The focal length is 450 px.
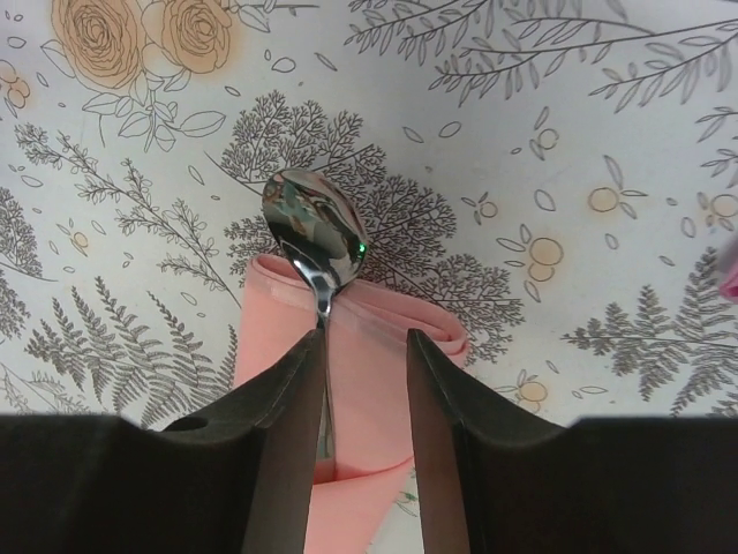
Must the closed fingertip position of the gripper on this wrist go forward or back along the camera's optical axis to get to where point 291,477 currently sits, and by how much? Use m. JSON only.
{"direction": "back", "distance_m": 0.065}

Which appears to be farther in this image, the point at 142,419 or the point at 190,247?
the point at 142,419

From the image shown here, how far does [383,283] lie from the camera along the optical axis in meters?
0.18

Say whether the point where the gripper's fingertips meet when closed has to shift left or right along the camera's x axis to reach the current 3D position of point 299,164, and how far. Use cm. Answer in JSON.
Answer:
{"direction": "left", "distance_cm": 2.4}

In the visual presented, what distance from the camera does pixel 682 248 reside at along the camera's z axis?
0.14m

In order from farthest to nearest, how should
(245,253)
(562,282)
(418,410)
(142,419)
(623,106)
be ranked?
(142,419)
(245,253)
(562,282)
(623,106)
(418,410)

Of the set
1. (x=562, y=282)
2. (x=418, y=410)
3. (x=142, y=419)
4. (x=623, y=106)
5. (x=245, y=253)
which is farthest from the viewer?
(x=142, y=419)

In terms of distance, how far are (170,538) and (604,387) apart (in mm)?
169

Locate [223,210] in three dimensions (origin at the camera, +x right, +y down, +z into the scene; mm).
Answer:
(-59, -29, 182)

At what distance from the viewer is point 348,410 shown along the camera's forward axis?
192 millimetres

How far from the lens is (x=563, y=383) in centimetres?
17.5

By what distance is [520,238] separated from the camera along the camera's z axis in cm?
15.5

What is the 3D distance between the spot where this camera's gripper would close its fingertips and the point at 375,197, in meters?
0.05

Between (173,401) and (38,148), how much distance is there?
13.6 centimetres

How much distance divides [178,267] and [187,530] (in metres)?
0.17

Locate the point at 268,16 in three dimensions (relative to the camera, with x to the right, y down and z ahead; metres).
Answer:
(-0.033, -0.086, 0.146)

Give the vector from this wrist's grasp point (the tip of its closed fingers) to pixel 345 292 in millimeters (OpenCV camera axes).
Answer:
(-8, -15, 19)

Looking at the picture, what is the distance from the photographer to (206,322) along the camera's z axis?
0.21 meters

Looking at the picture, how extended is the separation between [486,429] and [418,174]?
0.10m

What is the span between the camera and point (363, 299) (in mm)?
169

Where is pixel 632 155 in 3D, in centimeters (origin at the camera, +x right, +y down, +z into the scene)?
(7.9, -3.8, 13.5)

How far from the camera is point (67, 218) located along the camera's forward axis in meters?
0.21

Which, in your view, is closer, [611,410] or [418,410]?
[418,410]

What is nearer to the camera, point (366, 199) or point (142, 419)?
point (366, 199)

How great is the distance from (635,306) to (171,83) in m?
0.18

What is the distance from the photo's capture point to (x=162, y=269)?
204mm

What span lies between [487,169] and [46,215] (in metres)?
0.20
